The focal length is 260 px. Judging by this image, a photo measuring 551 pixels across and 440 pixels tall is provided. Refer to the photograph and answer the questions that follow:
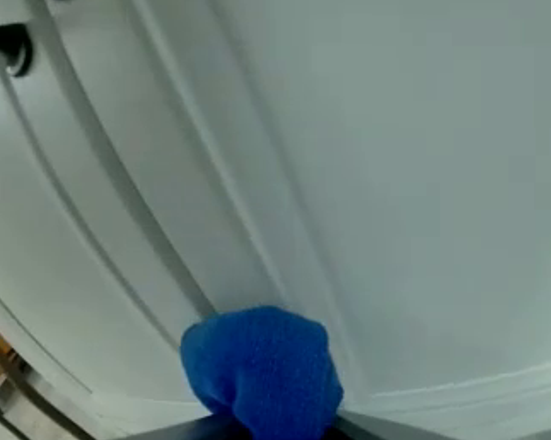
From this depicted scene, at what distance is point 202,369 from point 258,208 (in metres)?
0.066

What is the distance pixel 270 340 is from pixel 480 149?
9.2cm

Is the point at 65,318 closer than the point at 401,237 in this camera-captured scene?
No

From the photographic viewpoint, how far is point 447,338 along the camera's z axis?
0.298 ft

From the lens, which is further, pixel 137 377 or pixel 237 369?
pixel 137 377

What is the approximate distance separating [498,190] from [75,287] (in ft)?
0.684

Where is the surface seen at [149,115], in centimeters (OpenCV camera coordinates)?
(-4.2, -3.6, 8.3)

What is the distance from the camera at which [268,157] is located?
0.268 feet

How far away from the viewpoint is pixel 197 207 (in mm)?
93

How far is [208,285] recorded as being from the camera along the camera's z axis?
0.346 ft

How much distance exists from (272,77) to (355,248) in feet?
0.195

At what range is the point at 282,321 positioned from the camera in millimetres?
89

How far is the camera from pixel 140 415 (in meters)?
0.196

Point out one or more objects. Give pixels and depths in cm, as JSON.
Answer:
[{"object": "door panel", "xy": [427, 111], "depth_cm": 6.7}, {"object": "blue cloth", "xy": [261, 384], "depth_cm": 7.3}]

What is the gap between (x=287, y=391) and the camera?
2.80 inches

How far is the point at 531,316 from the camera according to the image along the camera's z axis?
0.077 m

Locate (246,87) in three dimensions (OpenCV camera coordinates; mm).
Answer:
(-9, -39, 76)

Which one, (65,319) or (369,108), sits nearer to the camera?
(369,108)
